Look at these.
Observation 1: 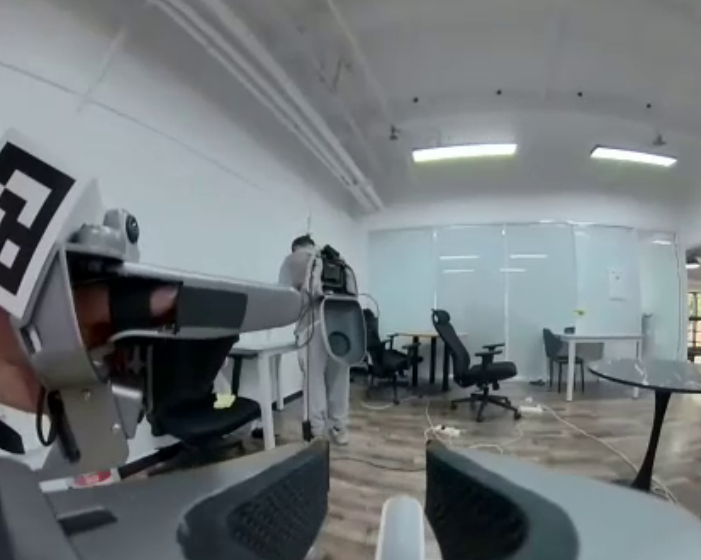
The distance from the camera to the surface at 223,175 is 1.98 m.
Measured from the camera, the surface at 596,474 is 0.81 m away.
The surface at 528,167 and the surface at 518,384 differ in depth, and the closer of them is the surface at 518,384.
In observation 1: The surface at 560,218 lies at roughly 3.11 m from the camera.
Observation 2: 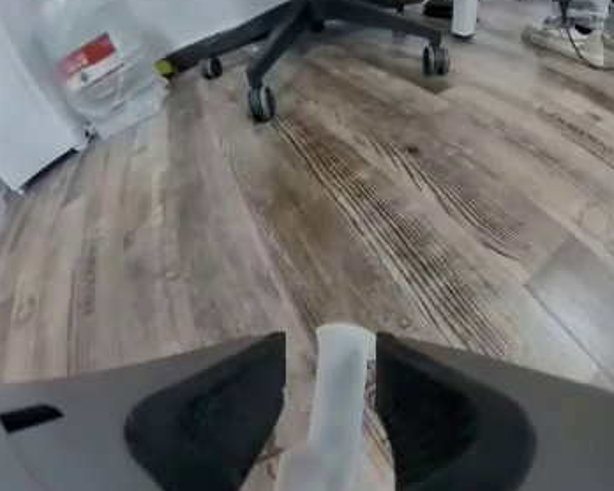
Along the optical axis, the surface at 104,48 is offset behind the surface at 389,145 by 0.12 m.
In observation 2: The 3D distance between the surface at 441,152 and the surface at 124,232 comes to 0.49 m.
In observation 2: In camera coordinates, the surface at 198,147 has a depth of 0.47 m.
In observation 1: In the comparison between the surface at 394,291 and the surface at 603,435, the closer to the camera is the surface at 603,435.
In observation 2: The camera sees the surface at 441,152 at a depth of 0.33 m.
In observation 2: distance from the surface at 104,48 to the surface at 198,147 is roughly 0.42 m
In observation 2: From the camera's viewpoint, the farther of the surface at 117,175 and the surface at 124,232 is the surface at 117,175.
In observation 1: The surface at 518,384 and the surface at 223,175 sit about 4.02 m from each other.
